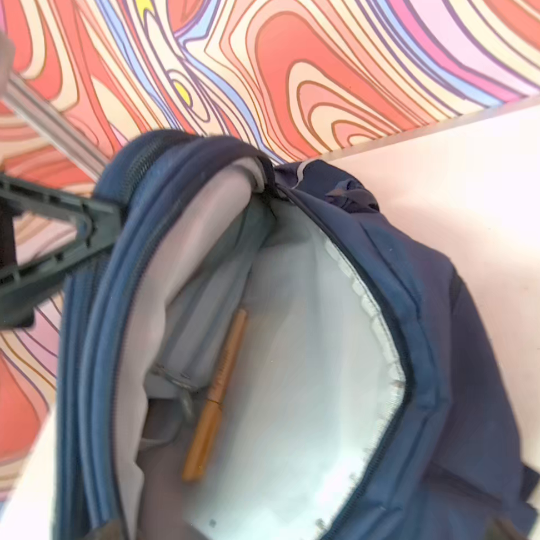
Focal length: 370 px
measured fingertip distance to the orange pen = 22.7 cm
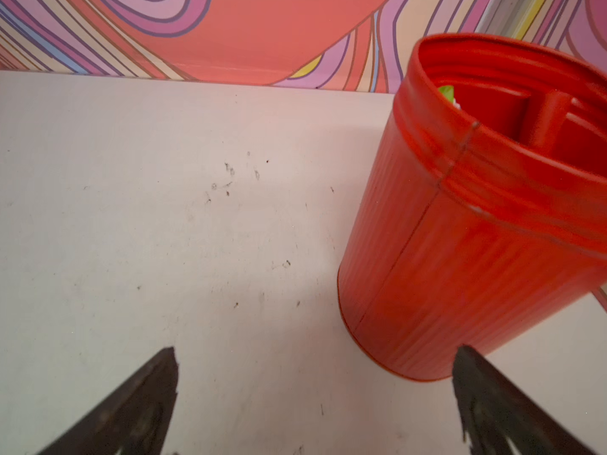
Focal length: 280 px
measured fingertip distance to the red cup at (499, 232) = 7.0 cm
